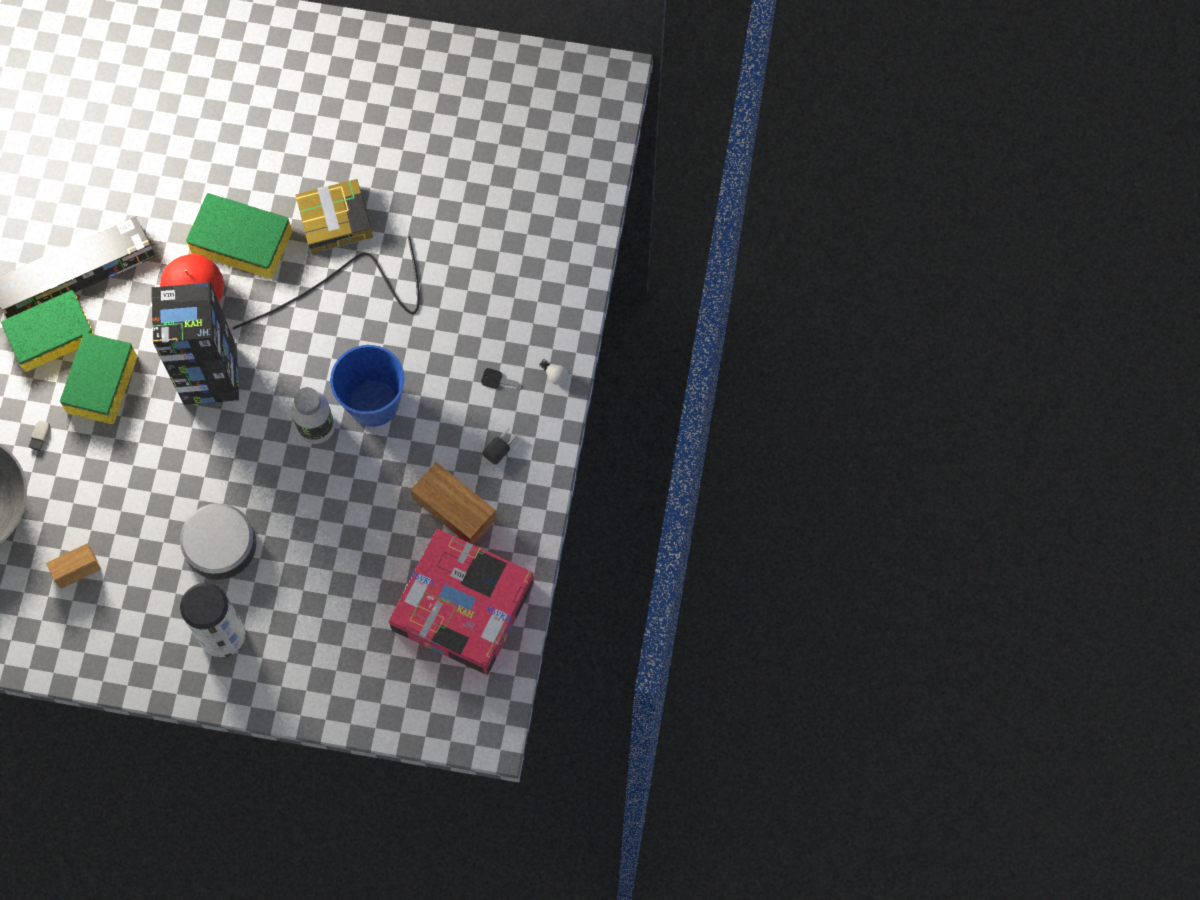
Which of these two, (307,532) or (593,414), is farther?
(593,414)

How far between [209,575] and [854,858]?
3.840 feet

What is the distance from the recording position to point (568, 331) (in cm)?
264.5

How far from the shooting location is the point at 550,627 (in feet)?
10.91

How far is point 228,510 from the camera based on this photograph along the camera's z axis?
8.302ft

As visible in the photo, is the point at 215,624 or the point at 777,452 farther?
the point at 777,452

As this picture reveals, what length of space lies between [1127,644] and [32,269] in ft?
5.65

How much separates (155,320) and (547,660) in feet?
3.52

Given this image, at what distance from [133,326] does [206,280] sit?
12.1 cm

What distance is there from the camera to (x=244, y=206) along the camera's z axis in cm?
266.0

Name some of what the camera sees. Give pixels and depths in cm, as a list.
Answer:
- bulb (554, 372): 260.3 cm

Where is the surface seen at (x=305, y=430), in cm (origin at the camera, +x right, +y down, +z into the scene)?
(-34.6, -2.3, 255.4)

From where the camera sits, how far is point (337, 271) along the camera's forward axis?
8.751 feet

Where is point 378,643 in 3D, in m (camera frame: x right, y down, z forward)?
(-0.256, 0.223, 2.514)

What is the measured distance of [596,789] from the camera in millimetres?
3243

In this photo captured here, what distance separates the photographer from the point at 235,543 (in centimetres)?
251.7

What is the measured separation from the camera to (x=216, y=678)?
249.9cm

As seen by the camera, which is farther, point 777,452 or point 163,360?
point 777,452
